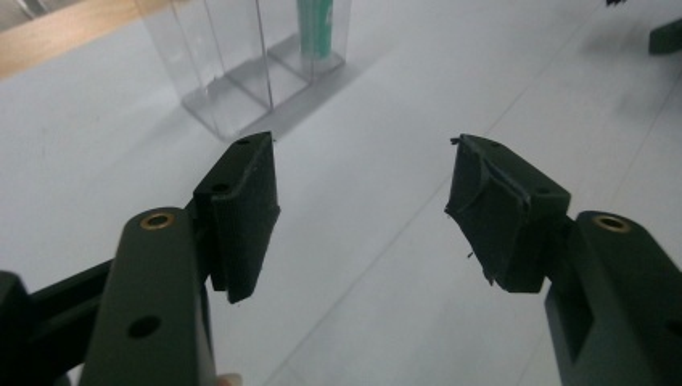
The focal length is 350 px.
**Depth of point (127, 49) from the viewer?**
29.3 cm

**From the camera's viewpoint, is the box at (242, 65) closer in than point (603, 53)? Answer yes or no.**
Yes

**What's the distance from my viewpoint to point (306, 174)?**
23.0 cm

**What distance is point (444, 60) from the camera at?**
30.1 cm

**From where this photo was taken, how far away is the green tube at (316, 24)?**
24.2 cm

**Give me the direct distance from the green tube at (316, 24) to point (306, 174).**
10.6 cm

